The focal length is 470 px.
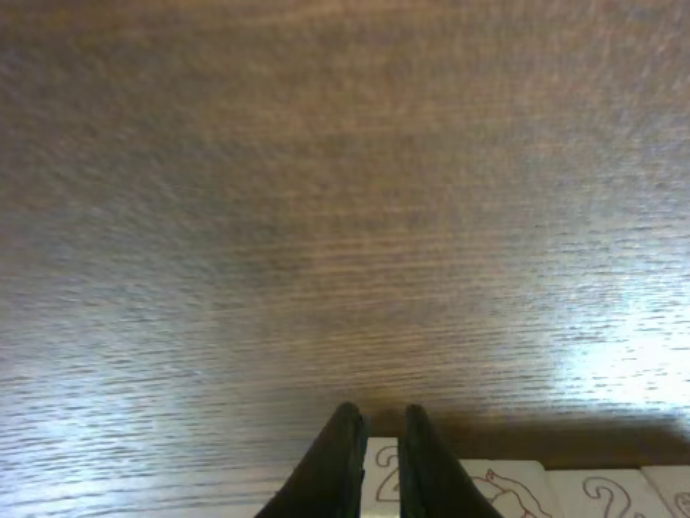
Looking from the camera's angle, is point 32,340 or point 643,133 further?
point 32,340

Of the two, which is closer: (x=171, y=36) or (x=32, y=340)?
(x=171, y=36)

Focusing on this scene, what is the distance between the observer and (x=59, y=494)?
6.24 inches

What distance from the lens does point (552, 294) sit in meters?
0.124

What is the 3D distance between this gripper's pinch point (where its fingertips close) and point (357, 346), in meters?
0.040

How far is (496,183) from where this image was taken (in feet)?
0.380

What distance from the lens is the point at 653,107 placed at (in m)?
0.107

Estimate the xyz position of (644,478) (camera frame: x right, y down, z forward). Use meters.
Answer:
(0.092, 0.068, 0.136)

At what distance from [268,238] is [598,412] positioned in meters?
0.110

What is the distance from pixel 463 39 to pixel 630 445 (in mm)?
129

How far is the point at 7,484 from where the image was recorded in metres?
0.158

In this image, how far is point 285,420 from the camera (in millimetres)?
143

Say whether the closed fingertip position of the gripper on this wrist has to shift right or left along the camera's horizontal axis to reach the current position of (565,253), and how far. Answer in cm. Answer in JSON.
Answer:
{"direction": "right", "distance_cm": 5.2}

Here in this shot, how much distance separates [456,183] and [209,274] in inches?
2.76

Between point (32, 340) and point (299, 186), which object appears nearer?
point (299, 186)

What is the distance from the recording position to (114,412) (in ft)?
0.480

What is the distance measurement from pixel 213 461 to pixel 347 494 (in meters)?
0.093

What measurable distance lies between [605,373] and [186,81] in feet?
0.453

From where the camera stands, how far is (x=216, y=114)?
116mm

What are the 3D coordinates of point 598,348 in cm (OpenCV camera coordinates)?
(7.3, 2.6, 12.8)

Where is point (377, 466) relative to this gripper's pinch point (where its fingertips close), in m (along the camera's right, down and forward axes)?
(0.003, 0.025, 0.038)

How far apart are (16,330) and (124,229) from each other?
0.047 meters

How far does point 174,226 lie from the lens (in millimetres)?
126

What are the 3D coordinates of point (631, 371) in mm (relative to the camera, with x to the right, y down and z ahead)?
(84, 33, 130)

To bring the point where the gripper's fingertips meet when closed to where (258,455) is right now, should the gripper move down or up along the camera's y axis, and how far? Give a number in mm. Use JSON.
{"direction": "down", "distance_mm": 27}
